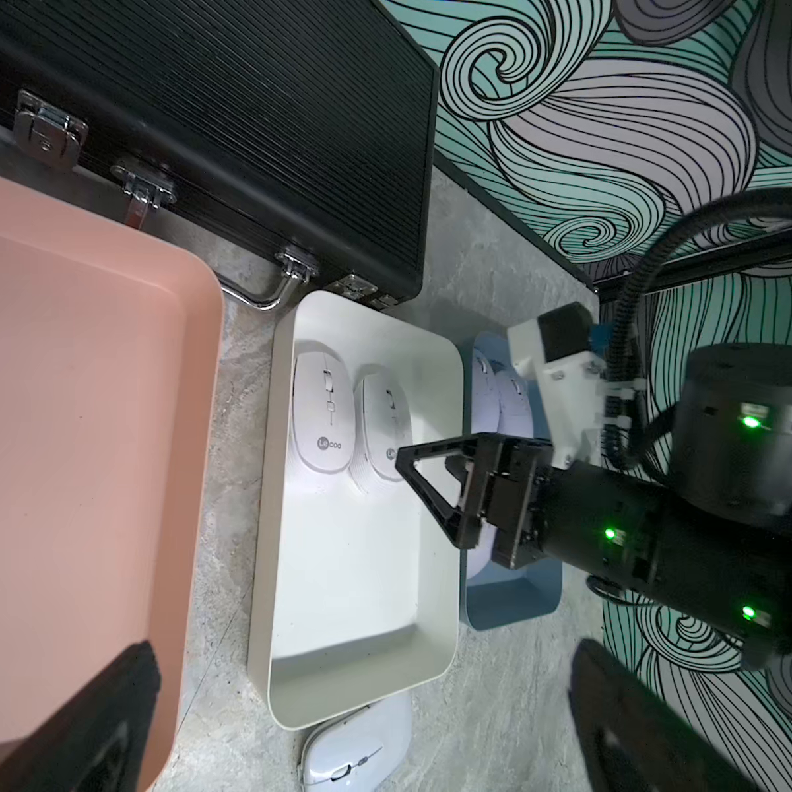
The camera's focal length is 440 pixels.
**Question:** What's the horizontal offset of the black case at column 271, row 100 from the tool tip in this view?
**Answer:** Left: 0.056 m.

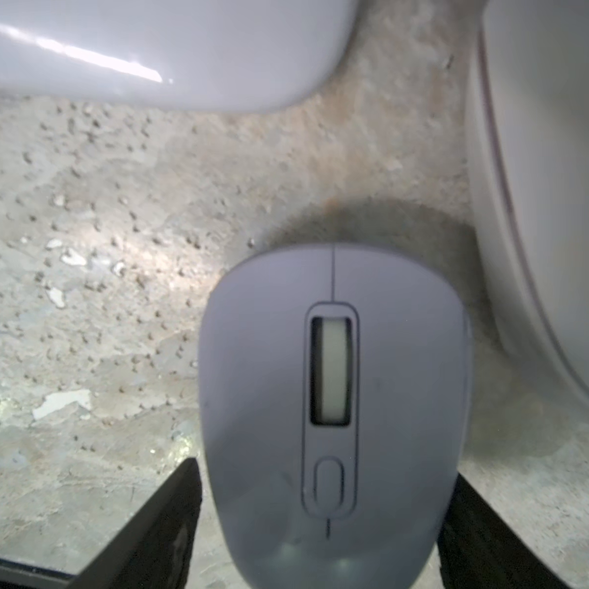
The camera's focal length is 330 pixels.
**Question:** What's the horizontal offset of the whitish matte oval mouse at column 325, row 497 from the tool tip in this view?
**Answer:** Right: 0.004 m.

